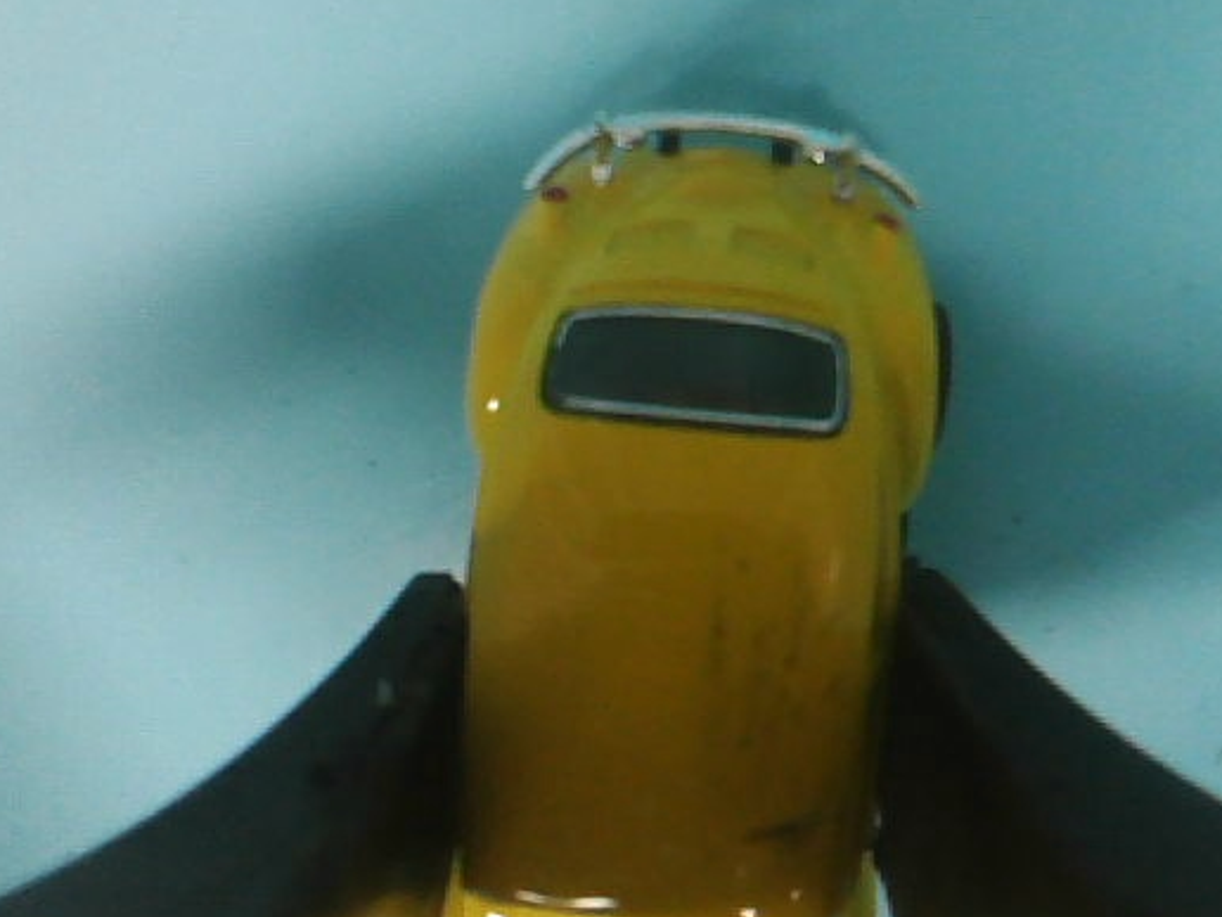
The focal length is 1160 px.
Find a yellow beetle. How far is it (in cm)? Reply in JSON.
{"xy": [709, 358], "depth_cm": 9.5}
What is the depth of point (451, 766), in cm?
7.7
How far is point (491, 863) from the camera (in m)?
0.06
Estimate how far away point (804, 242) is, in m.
0.10
